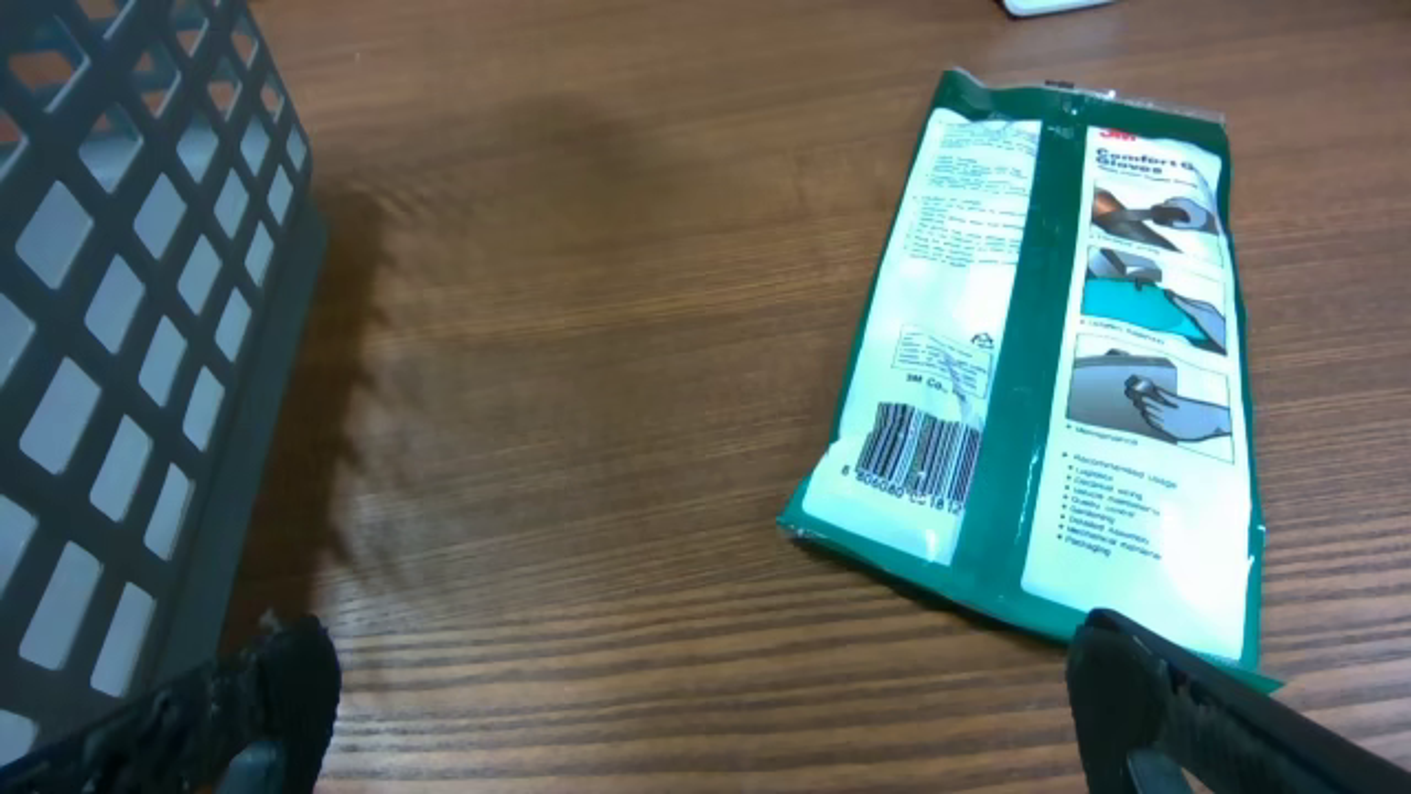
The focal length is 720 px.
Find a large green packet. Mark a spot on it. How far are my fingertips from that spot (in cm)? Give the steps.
Where the fingertips would meet: pixel (702, 652), depth: about 9.5 cm
Large green packet: pixel (1030, 477), depth: about 22.7 cm
Ahead = object depth - fingertip depth = 22.7 - 9.5 = 13.2 cm
Right of the fingertips: about 10.3 cm
Down from the fingertips: about -0.9 cm
Total distance = sqrt(ahead^2 + right^2 + down^2) = sqrt(13.2^2 + 10.3^2 + (-0.9)^2) = 16.8 cm
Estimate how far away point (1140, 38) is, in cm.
40.4
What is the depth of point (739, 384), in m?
0.278
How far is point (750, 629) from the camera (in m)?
0.221
